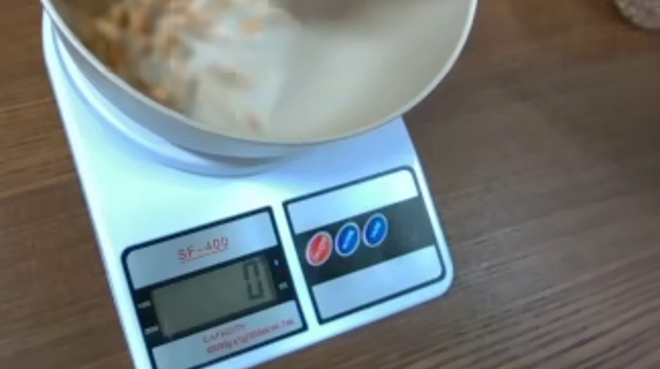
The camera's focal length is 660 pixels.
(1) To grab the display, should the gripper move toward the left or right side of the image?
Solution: Left.
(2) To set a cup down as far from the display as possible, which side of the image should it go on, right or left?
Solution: Right.
